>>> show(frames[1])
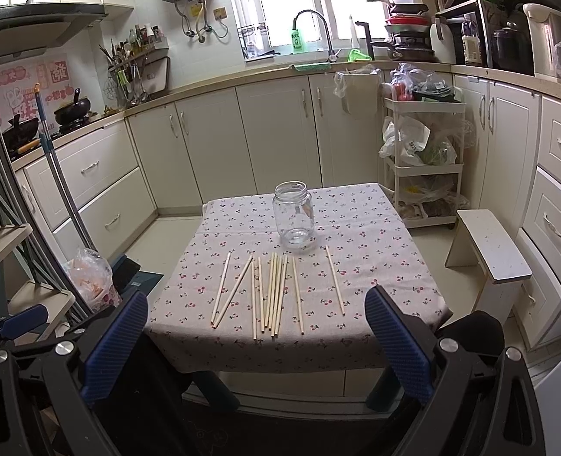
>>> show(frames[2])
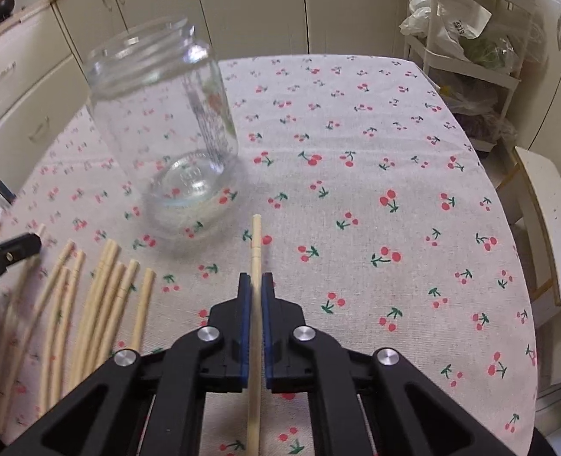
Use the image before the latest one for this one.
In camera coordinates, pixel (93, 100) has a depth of 61.7 inches.
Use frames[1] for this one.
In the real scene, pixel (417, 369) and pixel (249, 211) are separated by 27.0 inches, point to point.
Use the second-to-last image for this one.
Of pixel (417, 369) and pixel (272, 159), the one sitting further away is pixel (272, 159).
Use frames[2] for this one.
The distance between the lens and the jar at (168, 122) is 4.9 inches.
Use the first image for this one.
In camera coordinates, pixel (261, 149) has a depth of 54.3 inches.
